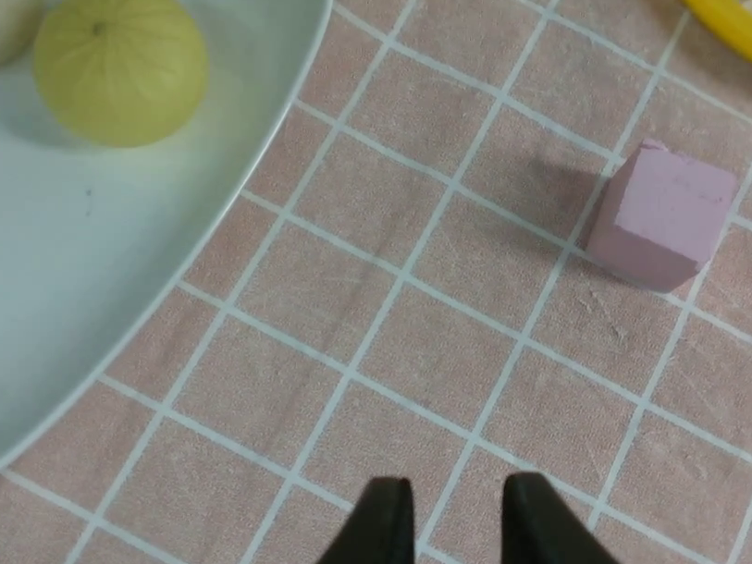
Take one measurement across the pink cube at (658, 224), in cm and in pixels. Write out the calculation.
Physical size ≈ 4.8 cm
Edge pixels: (635, 283), (686, 156)
Size in pixels = √((686 - 635)² + (283 - 156)²) = 137 px
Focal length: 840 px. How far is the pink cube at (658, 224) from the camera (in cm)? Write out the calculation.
Distance = focal length · physical size / size in pixels = 840 · 4.8 / 137 = 29.4 cm
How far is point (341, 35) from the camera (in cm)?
32.6
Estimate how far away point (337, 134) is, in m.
0.317
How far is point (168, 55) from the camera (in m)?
0.270
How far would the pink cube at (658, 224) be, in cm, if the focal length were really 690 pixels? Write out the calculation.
Distance = focal length · physical size / size in pixels = 690 · 4.8 / 137 = 24.2 cm
